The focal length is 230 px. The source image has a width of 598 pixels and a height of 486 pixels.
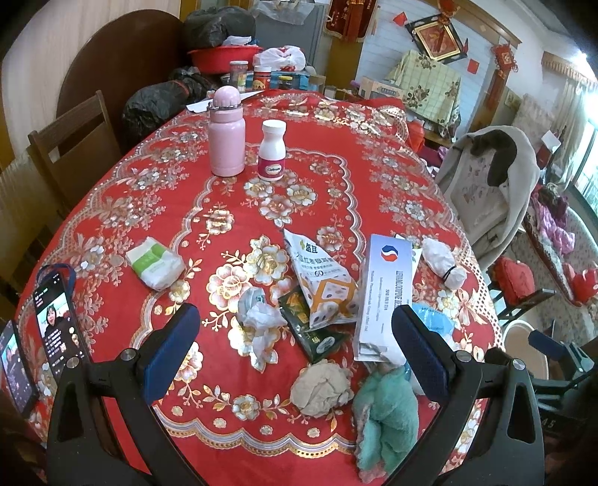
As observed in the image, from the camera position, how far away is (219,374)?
0.194m

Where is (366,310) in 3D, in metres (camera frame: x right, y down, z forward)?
(0.061, 0.057, 0.187)

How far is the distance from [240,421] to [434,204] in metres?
0.536

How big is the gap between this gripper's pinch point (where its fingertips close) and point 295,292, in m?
0.117

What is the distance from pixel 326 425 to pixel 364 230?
282 mm

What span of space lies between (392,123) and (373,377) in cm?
79.7

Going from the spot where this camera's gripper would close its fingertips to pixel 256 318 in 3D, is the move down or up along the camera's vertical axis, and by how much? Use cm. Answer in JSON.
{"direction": "down", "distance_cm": 2.9}

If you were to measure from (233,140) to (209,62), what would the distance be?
1070 millimetres

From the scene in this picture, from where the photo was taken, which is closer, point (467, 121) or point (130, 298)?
point (130, 298)

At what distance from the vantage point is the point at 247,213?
346 mm

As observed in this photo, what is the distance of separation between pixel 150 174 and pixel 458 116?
10.448 ft

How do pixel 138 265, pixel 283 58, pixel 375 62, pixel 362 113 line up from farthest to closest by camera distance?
pixel 375 62
pixel 283 58
pixel 362 113
pixel 138 265

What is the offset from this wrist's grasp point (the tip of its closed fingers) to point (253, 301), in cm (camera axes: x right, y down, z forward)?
(-4.1, 2.1, 9.0)

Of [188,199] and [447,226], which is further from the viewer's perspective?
[447,226]

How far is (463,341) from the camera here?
0.240 m

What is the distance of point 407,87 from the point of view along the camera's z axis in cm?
195.4

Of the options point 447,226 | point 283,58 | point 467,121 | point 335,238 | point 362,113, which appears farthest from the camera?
point 467,121

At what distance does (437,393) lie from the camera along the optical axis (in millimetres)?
59

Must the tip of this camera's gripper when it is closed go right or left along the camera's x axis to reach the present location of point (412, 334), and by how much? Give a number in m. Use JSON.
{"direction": "right", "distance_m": 0.052}

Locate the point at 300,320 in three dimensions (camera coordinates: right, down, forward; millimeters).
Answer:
(5, 74, 219)

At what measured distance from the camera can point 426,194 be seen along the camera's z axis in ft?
1.553

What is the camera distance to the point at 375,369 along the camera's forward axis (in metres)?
0.187

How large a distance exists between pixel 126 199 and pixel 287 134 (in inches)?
17.00

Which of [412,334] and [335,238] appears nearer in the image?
[412,334]

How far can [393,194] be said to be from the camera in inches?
17.57

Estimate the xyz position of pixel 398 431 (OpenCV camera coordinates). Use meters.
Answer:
(0.093, 0.168, 0.142)

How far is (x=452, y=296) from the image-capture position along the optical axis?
29.0cm
